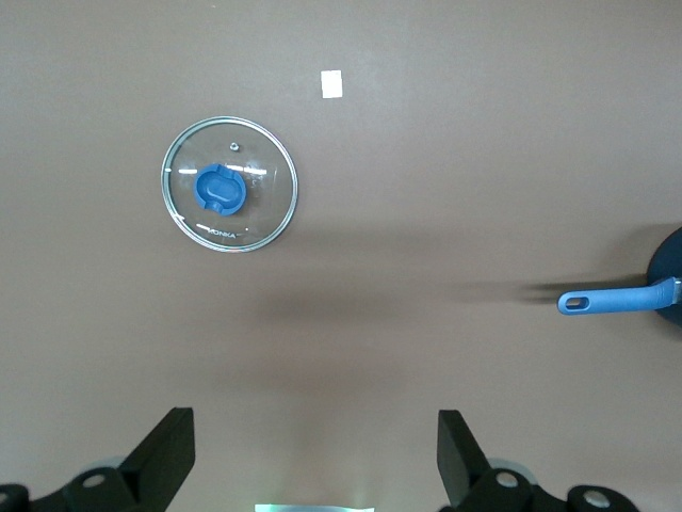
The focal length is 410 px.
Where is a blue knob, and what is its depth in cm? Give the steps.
Position in the image: (218, 186)
Opposite edges: (195, 180), (244, 199)
Size in the image = √((244 - 195)² + (199 - 180)²) = 53 px
Real size ≈ 6.1 cm
Depth = focal length × real size / size in the image = 410 × 6.1 / 53 = 47.2 cm
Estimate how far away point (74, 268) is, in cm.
55.1
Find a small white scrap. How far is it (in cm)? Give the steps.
Position in the image: (333, 82)
Opposite edges: (331, 70), (331, 97)
Size in the image = 97 - 70 = 27 px
Real size ≈ 3.1 cm
Depth = focal length × real size / size in the image = 410 × 3.1 / 27 = 47.1 cm
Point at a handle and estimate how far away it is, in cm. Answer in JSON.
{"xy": [656, 296], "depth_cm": 48.6}
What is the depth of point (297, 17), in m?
0.479
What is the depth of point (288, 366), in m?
0.597
